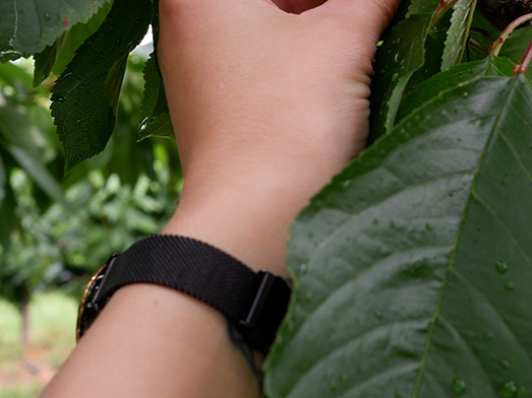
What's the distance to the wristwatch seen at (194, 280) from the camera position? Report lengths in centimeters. 29 cm
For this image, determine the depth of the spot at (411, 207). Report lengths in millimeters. 272 mm
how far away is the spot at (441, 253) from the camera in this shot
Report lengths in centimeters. 26 cm
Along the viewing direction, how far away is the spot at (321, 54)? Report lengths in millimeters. 327 mm
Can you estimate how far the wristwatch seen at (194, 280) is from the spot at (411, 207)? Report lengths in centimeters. 6 cm
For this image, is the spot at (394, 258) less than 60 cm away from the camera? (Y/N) Y
